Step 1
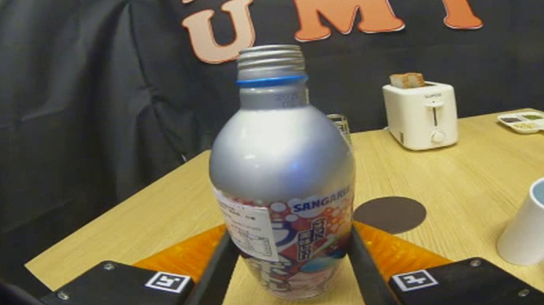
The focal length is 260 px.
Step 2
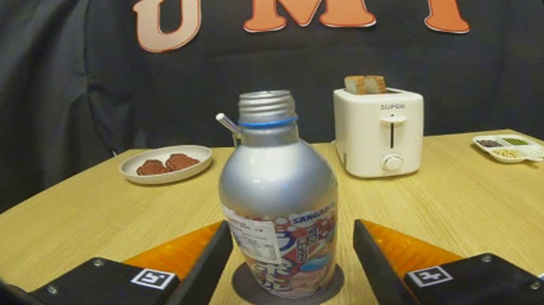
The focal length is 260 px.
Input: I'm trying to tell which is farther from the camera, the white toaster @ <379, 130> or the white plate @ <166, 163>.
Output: the white plate
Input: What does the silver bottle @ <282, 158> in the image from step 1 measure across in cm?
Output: approx. 5.7 cm
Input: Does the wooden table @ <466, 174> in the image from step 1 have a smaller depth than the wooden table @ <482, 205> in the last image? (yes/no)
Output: no
